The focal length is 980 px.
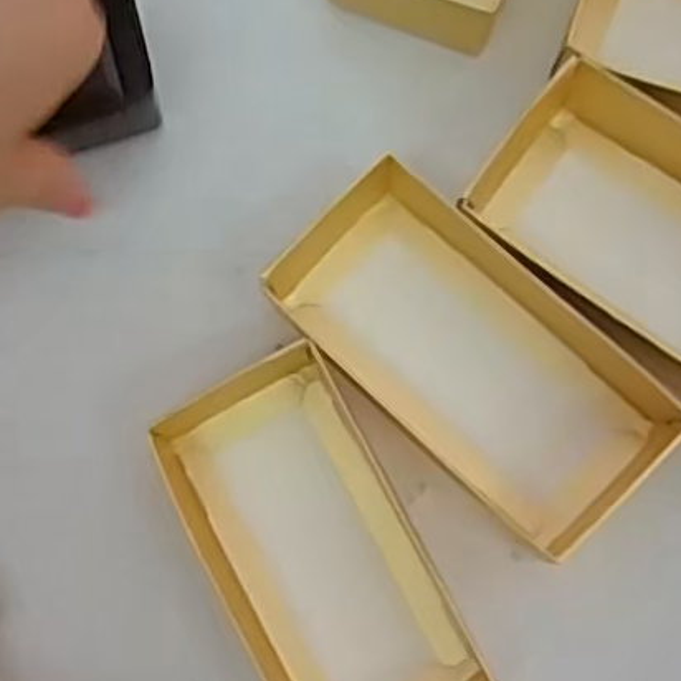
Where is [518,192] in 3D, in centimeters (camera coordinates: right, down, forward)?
(5.5, -4.6, 31.6)

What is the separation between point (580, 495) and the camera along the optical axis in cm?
29.8

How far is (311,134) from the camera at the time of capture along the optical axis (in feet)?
1.085

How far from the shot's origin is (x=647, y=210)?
319 millimetres

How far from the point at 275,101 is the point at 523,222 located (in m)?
0.091

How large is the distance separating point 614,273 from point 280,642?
154 millimetres

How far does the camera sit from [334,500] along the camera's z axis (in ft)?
0.995

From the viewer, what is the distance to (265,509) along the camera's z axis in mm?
301

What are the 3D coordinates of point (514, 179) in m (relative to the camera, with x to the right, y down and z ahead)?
(0.054, -0.050, 0.316)

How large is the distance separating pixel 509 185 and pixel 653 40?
6.9 centimetres

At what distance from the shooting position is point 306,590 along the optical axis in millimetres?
297

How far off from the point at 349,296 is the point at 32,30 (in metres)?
0.127

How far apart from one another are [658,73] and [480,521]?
0.514ft

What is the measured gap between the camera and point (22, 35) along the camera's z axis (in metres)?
0.225

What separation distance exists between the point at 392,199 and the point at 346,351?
0.167 ft

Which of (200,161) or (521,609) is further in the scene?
(200,161)

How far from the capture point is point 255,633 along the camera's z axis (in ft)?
0.960

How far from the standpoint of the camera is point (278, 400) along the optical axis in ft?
1.004

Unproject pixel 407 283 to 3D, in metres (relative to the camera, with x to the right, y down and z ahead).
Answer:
(0.020, -0.018, 0.313)
